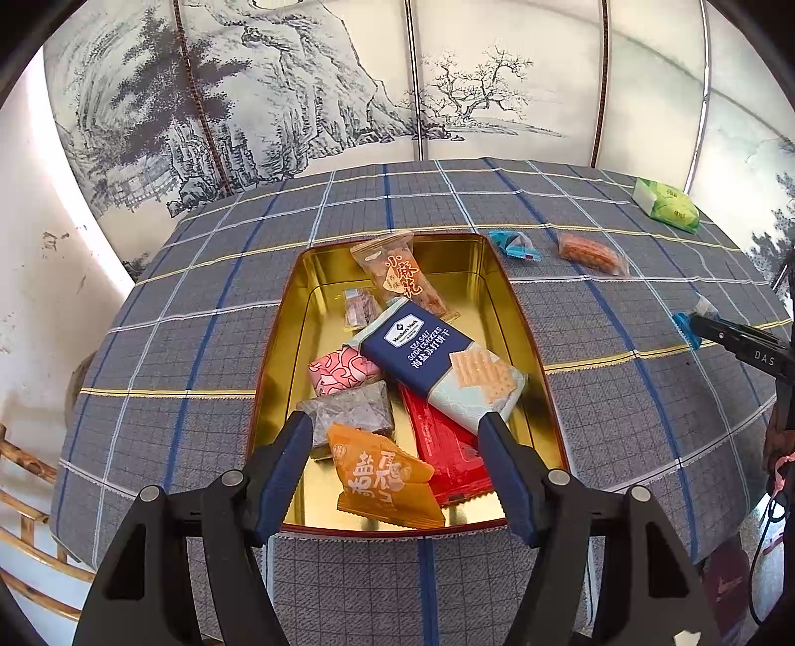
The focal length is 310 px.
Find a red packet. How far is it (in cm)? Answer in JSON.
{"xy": [445, 445], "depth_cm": 18.0}
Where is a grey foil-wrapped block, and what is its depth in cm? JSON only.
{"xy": [362, 407], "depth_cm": 18.7}
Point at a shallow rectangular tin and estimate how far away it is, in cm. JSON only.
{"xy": [462, 265], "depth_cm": 29.0}
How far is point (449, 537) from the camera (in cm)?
15.6
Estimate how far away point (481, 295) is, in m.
0.278
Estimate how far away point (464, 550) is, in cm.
14.9
